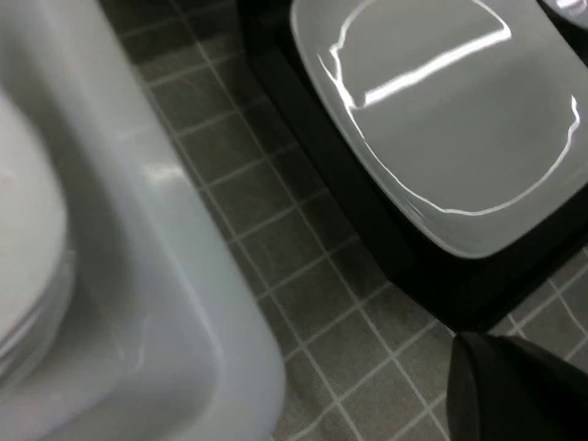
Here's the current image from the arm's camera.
Estimate depth: the surface at (370, 302). Tell me briefly.
Somewhere near 358 mm.
Estimate, in the real 3D scene, the distance from the surface at (540, 332) to the surface at (369, 19). Tell me briefly.
Close to 262 mm.
Let me know the depth of the surface at (293, 146). Tell me briefly.
It's 375 mm away.
Order the surface at (540, 22) and the surface at (138, 185) by distance to the camera: which is closest? Tell me briefly.
Should be the surface at (138, 185).
